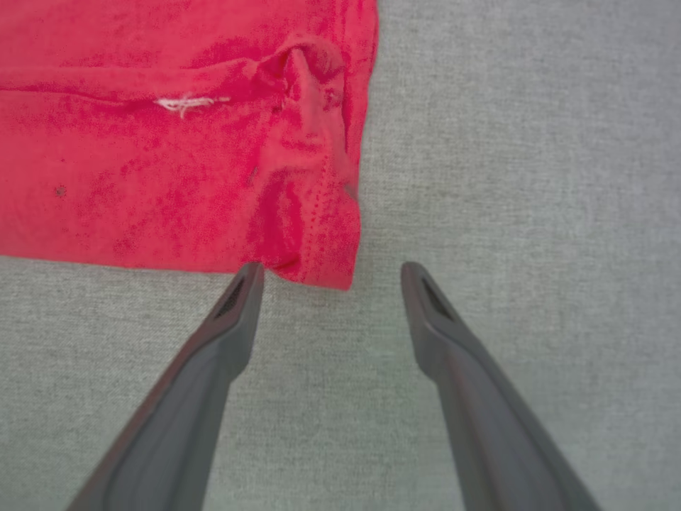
The spot at 197,446 lies at roughly 6.1cm from the camera.
The spot at 342,136 sits 12.8cm from the camera.
The actual distance between the spot at 197,446 and the spot at 49,64 is close to 15.8cm.
The z-distance from the camera to the spot at 49,64 is 12.8cm.
In camera coordinates, the spot at 558,296 has a depth of 14.6cm.
The spot at 105,20 and the spot at 342,136 are 10.8cm apart.
The distance of the spot at 284,116 from the spot at 406,176 is about 5.3cm.
The distance between the lens and the spot at 284,116 is 12.2cm.
